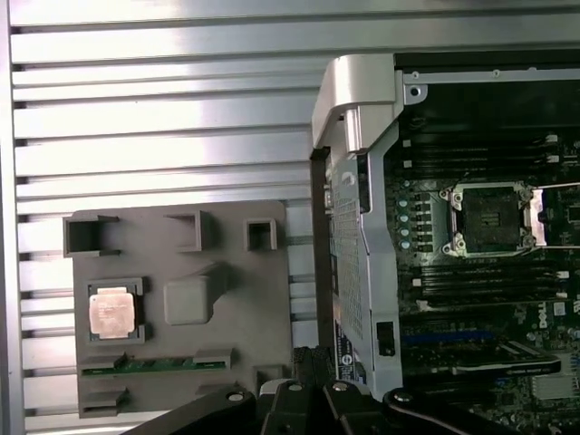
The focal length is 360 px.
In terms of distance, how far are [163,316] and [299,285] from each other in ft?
0.468

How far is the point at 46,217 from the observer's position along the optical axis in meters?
0.374

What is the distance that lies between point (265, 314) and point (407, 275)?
14.8cm

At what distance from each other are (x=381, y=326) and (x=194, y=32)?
350 millimetres

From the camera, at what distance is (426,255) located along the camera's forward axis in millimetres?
362

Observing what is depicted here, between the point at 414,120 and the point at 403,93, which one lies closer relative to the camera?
the point at 403,93

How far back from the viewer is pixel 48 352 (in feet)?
1.201

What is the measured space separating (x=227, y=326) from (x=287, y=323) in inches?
2.41

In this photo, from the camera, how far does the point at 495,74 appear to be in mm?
215

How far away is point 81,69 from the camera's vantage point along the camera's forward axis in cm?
37.6

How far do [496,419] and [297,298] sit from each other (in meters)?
0.231

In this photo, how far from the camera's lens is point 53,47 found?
0.376m

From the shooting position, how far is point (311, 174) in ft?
1.190

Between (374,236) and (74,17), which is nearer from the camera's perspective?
(374,236)

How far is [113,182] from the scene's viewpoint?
1.227 ft

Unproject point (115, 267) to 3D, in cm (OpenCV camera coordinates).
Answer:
(-17.7, 4.6, 36.6)

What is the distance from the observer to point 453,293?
36.0cm

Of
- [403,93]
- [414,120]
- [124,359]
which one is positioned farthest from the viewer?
[124,359]

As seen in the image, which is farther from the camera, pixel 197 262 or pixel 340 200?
pixel 197 262

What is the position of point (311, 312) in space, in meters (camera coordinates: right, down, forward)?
(0.024, 0.094, 0.377)

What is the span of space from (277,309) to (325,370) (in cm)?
23.6

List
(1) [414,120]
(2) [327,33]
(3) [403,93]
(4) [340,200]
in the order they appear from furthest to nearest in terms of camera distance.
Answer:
1. (2) [327,33]
2. (1) [414,120]
3. (4) [340,200]
4. (3) [403,93]

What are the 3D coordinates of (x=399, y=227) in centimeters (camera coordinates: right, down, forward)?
(11.1, 0.5, 36.1)
